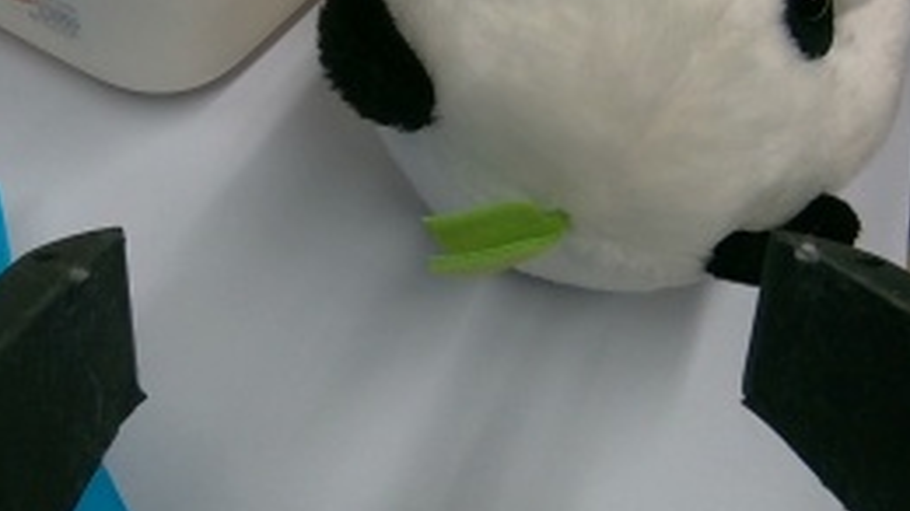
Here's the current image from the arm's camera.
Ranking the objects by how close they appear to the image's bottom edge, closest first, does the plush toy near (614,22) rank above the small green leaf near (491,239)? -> No.
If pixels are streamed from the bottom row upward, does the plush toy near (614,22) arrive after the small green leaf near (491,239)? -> Yes.
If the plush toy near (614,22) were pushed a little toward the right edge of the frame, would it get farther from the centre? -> Yes.
